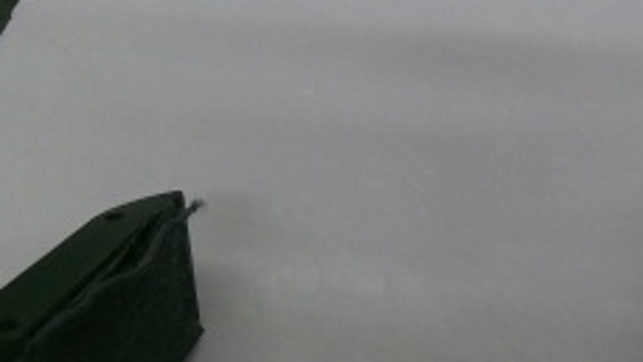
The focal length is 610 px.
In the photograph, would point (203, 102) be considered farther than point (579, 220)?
Yes

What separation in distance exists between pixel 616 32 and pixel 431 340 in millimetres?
83

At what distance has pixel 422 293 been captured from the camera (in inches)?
4.36

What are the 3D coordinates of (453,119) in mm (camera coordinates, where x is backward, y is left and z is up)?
(-128, -28, 13)

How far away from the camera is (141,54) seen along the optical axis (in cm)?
15.2

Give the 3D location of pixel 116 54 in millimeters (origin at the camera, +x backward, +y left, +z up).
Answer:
(-153, 47, 29)

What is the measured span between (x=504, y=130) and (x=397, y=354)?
52mm

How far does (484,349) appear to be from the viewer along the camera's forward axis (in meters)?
0.104

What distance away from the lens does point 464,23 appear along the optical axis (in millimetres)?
140

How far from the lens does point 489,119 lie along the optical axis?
12.7cm

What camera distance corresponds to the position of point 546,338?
10.2 cm

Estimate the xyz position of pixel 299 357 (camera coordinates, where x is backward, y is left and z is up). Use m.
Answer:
(-0.109, 0.004, -0.032)

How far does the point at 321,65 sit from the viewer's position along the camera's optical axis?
0.141 metres

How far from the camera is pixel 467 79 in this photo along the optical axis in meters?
0.133

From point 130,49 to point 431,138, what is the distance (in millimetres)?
76

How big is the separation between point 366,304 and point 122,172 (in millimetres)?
61

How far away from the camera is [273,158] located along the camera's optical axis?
0.432ft

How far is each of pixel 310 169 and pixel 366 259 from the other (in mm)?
24

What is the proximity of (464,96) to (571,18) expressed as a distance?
3.3cm
